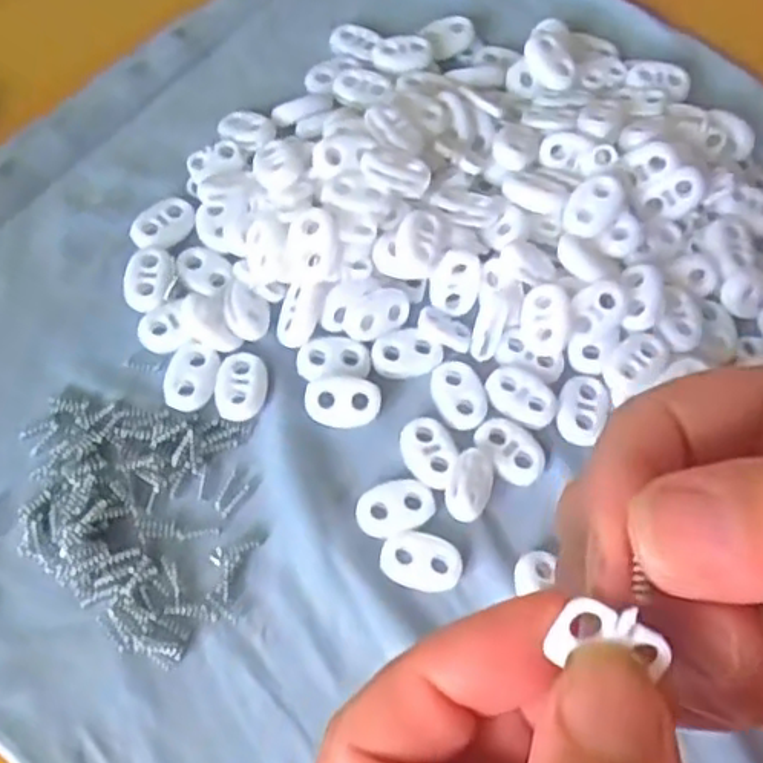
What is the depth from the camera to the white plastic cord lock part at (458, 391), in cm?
25.9
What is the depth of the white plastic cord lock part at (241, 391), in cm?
25.5
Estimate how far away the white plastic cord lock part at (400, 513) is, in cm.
24.1
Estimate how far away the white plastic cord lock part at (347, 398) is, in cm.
25.4
